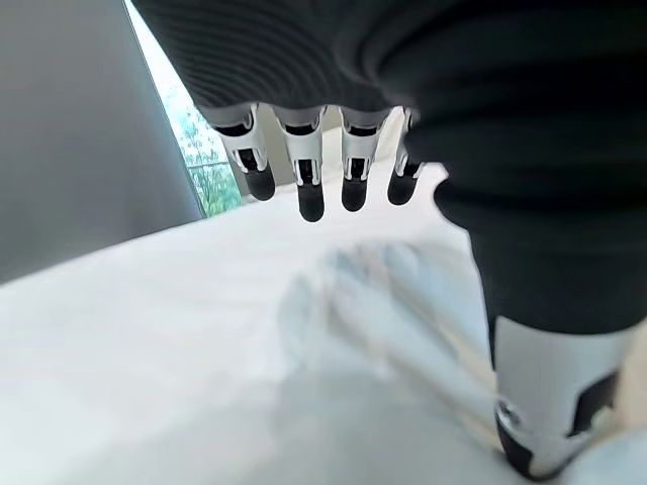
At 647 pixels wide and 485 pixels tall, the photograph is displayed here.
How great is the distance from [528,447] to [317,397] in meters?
0.099

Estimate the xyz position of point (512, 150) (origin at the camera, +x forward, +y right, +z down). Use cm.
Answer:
(5.1, 2.9, -1.8)

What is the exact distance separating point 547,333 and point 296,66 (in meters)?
0.081

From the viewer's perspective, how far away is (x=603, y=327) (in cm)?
6.3

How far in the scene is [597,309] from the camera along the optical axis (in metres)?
0.061

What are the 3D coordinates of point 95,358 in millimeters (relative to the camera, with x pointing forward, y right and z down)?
(247, -182, 76)

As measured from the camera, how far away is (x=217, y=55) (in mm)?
72

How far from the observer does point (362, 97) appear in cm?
8.2

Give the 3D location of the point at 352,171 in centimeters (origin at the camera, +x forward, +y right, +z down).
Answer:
(16.7, 1.2, -4.7)

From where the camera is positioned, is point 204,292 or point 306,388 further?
point 204,292

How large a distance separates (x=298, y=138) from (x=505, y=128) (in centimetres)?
10.6

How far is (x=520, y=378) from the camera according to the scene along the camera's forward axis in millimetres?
78

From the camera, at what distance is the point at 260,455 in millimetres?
144

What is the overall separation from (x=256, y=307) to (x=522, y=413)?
200 mm

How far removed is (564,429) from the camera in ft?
0.258

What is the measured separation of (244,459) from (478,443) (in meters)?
0.101

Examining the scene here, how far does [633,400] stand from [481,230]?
0.123 m

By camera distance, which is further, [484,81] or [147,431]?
[147,431]

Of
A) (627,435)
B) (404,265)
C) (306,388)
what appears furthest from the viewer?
(404,265)

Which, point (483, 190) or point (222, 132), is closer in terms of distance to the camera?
point (483, 190)

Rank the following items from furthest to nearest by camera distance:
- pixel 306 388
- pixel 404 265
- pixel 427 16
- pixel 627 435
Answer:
pixel 404 265, pixel 306 388, pixel 627 435, pixel 427 16

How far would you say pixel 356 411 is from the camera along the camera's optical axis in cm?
15.0

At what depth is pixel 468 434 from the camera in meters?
0.127
